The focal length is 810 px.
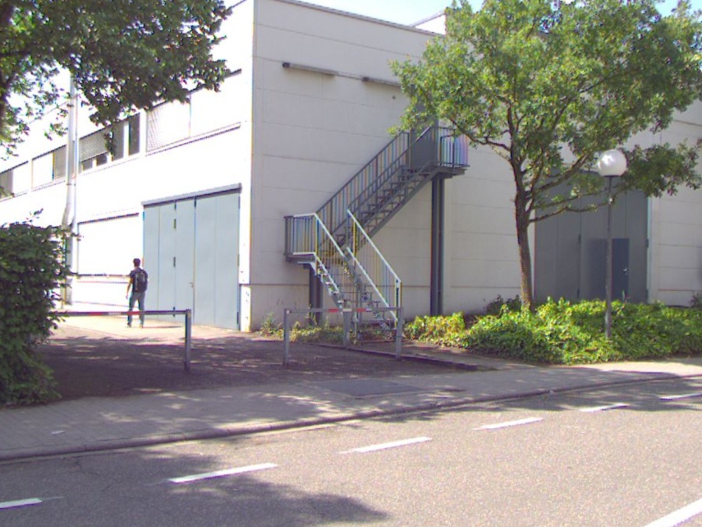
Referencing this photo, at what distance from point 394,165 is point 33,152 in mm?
18742

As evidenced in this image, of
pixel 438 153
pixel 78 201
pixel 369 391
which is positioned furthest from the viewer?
pixel 78 201

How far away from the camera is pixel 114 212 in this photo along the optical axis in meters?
25.9

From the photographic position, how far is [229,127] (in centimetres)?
1984

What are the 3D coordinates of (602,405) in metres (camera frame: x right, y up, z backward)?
(2.96, -1.64, -10.12)

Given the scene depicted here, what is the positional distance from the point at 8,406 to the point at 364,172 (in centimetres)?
1413

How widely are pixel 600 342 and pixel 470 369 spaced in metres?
4.49

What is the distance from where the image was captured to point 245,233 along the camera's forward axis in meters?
19.2

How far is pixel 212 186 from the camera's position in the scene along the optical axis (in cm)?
2047

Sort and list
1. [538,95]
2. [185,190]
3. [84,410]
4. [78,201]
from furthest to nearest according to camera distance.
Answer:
1. [78,201]
2. [185,190]
3. [538,95]
4. [84,410]

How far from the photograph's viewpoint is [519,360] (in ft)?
47.6

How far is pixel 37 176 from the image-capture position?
108 feet

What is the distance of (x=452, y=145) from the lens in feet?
77.9

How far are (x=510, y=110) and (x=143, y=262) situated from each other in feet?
39.4

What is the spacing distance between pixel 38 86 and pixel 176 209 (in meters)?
6.51

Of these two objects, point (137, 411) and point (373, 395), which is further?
point (373, 395)

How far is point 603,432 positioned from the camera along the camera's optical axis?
8204 mm

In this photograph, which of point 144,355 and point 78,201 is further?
point 78,201

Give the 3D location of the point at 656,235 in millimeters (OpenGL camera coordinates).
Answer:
(10418, 908, -29672)

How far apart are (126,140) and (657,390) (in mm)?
20438

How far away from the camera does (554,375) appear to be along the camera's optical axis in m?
12.8

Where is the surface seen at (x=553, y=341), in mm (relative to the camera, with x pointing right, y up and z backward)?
(3737, -1409, -15769)

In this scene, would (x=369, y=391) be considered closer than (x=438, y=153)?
Yes
